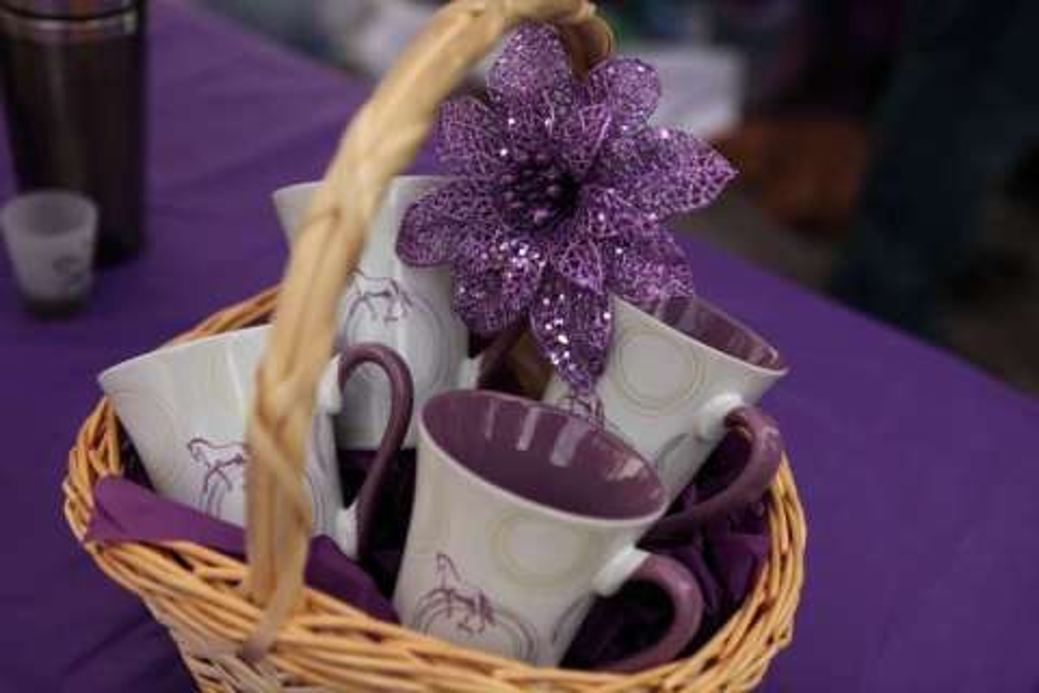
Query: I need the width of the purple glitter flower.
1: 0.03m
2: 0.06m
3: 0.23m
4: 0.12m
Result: 4: 0.12m
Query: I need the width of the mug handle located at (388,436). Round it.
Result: 0.03m
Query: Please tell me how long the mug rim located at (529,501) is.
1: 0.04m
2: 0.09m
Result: 2: 0.09m
